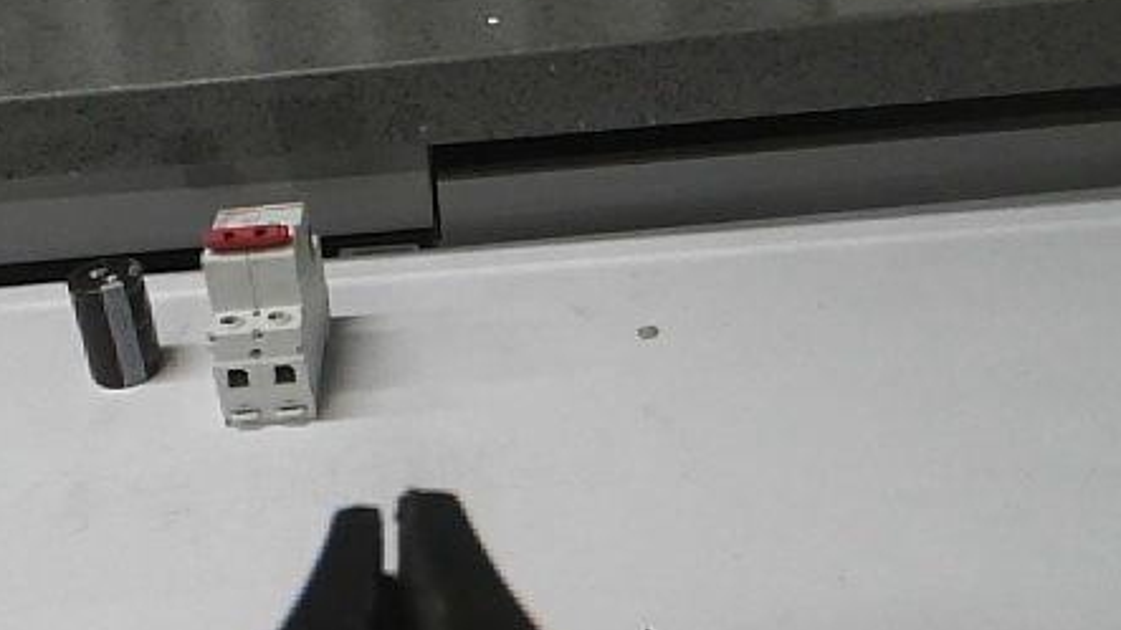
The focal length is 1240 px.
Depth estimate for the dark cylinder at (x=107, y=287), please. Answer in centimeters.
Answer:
48.8 centimeters
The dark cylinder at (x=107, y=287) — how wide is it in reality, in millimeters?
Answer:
28 millimeters
